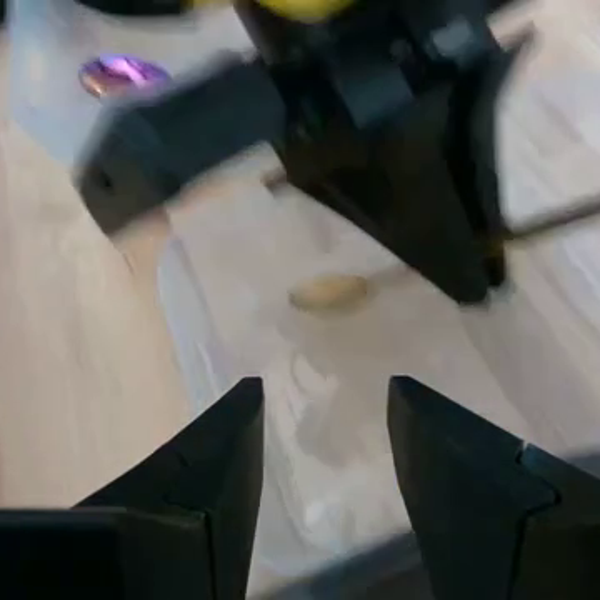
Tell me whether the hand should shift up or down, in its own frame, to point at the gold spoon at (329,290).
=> Down.
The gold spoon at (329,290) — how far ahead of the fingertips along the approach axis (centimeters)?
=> Approximately 17.6 centimeters.
